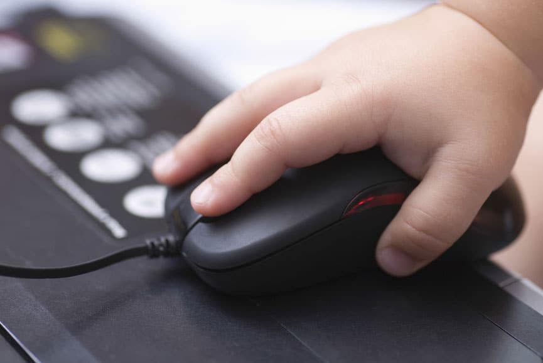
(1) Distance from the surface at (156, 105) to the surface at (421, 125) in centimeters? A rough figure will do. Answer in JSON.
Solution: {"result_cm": 13}
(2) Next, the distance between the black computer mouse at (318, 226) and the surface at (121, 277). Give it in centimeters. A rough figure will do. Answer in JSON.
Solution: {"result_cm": 6}
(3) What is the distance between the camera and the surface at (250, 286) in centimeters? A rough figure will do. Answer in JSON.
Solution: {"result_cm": 28}
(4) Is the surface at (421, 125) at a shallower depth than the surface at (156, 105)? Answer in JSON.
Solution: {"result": true}
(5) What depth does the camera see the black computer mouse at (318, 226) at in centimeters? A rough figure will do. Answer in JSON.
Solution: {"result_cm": 28}
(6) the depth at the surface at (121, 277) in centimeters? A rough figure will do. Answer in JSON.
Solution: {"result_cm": 29}
